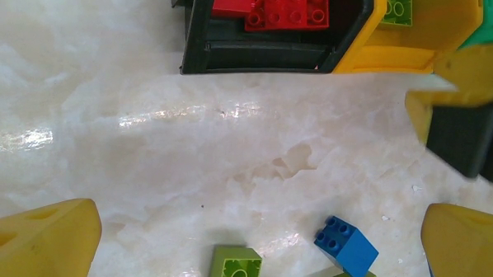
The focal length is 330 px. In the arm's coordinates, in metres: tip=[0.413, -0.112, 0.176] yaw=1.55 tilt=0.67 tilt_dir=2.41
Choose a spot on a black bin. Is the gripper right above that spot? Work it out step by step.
Black bin: pixel (194, 23)
Spot straight below the gripper: (160, 153)
Gap right in the picture ≈ 0.005 m
Gap up in the picture ≈ 0.081 m
Picture right, in the arm's axes = (cos(yaw), sin(yaw)) = (cos(1.55), sin(1.55)) = (0.021, 1.000)
Picture up, in the arm's axes = (-sin(yaw), cos(yaw)) = (-1.000, 0.021)
Move = gap right × picture right + gap up × picture up = 0.005 × (0.021, 1.000) + 0.081 × (-1.000, 0.021) = (-0.081, 0.007) m
Target = tip + move = (0.413, -0.112) + (-0.081, 0.007) = (0.332, -0.105) m
Distance to move = √((-0.081)² + 0.007²) = 0.081 m
Lined up (within 0.02 m)? 0.081 ≥ 0.02, so no
